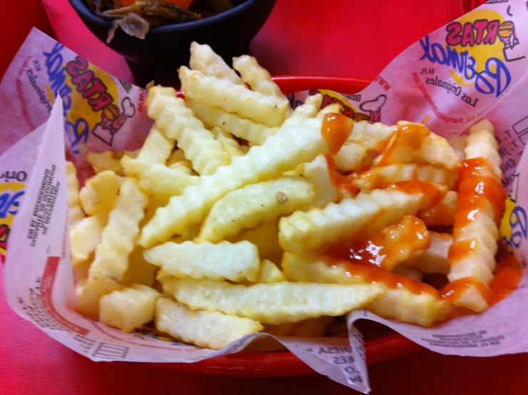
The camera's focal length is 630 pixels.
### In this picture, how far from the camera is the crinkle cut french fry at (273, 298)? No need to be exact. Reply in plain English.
The distance from the camera to the crinkle cut french fry at (273, 298) is 22 centimetres.

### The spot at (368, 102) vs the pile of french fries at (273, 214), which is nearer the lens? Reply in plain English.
For the spot at (368, 102) versus the pile of french fries at (273, 214), closer to the camera is the pile of french fries at (273, 214).

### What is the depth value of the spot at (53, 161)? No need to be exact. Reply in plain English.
The range from the camera to the spot at (53, 161) is 23 centimetres.

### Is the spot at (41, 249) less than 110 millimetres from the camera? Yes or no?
no

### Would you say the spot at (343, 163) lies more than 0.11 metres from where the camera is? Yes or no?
yes

